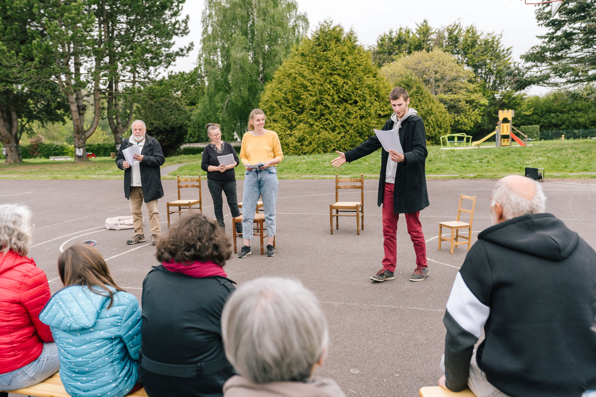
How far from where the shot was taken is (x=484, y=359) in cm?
202

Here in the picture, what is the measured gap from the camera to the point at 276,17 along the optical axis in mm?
30656

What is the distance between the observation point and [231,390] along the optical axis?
131 centimetres

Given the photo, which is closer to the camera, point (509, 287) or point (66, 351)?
point (509, 287)

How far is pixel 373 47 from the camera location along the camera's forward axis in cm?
5634

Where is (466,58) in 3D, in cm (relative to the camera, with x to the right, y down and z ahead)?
(2074, -1731, 5297)

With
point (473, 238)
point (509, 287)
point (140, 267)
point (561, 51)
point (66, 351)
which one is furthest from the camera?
point (561, 51)

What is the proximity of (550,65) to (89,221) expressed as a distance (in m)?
26.7

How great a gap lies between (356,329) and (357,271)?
1816 millimetres

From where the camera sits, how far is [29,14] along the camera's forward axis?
27.2 meters

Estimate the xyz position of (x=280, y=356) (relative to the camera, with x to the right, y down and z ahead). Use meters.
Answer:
(-0.05, 0.45, 1.24)

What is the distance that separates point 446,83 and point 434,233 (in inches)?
1567

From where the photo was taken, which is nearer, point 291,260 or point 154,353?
point 154,353

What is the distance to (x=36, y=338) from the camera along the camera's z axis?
2.72 m

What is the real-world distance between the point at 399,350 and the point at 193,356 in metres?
2.11

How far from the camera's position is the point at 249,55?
31562mm

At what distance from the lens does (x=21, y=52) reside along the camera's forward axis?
27.0 metres

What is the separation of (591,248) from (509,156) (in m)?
20.3

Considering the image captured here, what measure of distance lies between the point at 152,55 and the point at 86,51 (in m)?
4.55

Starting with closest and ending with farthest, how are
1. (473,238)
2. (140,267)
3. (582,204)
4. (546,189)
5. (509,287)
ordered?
(509,287)
(140,267)
(473,238)
(582,204)
(546,189)

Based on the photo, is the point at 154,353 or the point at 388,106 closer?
the point at 154,353

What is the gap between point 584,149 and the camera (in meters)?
21.2

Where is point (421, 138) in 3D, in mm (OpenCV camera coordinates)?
(1451, -701, 5051)
